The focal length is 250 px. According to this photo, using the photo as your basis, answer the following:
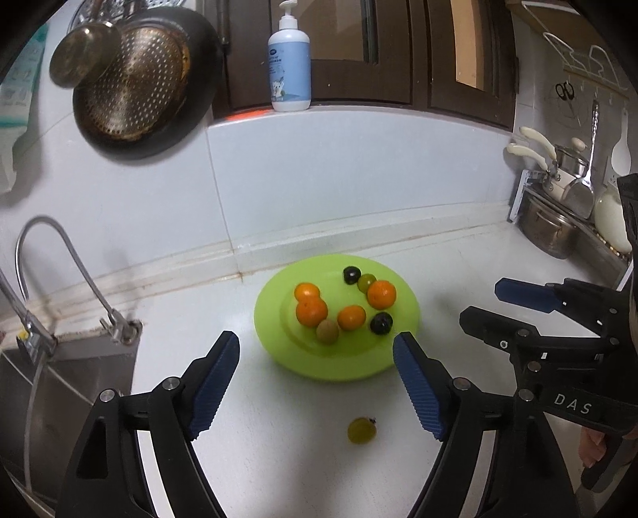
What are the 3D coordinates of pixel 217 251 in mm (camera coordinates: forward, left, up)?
(387, 166, 32)

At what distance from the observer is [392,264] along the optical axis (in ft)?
1.362

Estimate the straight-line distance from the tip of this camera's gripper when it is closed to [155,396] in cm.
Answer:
8.8

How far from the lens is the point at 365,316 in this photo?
303mm

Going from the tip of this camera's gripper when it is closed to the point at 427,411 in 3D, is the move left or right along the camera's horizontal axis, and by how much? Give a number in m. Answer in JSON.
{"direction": "right", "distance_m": 0.039}

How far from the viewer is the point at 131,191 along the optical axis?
276 mm

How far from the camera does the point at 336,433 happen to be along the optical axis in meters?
0.210

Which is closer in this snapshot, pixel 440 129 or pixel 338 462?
pixel 338 462

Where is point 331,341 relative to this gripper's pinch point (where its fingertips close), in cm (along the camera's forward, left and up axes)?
(15.4, -1.9, -5.0)

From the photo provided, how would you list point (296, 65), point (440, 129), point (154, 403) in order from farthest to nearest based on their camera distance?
1. point (440, 129)
2. point (296, 65)
3. point (154, 403)

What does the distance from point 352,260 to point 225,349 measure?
1.053 feet

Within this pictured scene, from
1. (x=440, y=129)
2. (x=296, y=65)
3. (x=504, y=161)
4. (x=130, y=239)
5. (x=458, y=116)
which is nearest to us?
(x=296, y=65)

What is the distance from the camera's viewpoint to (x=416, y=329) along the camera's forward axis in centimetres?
28.5

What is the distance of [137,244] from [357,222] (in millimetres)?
389

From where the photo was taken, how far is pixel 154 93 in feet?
0.591

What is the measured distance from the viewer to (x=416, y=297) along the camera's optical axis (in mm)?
353

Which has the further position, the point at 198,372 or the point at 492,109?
the point at 492,109

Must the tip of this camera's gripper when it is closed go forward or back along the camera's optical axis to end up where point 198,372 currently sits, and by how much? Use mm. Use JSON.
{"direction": "back", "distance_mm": 53}

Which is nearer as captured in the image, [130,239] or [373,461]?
[373,461]

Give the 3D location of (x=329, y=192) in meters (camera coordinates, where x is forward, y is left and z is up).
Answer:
(0.383, -0.022, 0.127)

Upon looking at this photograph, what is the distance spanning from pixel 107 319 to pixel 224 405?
0.822 feet

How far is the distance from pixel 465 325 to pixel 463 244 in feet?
1.335

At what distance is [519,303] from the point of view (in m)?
0.137

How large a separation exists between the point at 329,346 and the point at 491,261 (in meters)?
0.381

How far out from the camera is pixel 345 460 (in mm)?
186

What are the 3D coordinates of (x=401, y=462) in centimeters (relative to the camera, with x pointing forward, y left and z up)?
(17.7, -8.4, -19.0)

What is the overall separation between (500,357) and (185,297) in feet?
1.636
